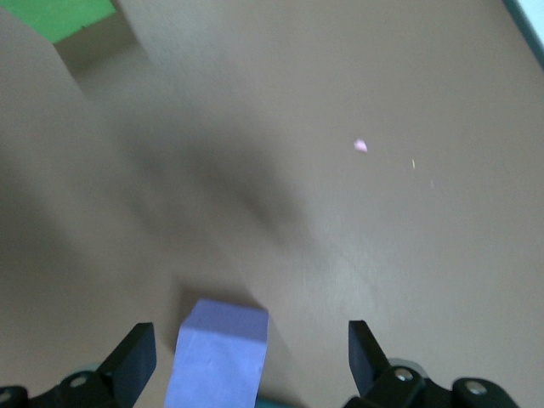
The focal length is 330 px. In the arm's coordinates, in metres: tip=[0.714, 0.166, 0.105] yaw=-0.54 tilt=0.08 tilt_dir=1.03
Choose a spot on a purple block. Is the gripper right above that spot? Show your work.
Purple block: at (219, 361)
Spot straight below the gripper: (259, 273)
Offset right in the image ≈ -0.027 m
Offset up in the image ≈ -0.049 m
Image right, in the arm's axes = (cos(yaw), sin(yaw)) = (cos(-0.54), sin(-0.54)) = (0.858, -0.514)
Image up, in the arm's axes = (-sin(yaw), cos(yaw)) = (0.514, 0.858)
Move = offset right × image right + offset up × image up = -0.027 × (0.858, -0.514) + (-0.049) × (0.514, 0.858) = (-0.048, -0.028) m
Goal = tip + move = (0.714, 0.166) + (-0.048, -0.028) = (0.666, 0.138) m
Distance to move = √((-0.048)² + (-0.028)²) = 0.056 m
Lined up (within 0.02 m)? 0.056 ≥ 0.02, so no
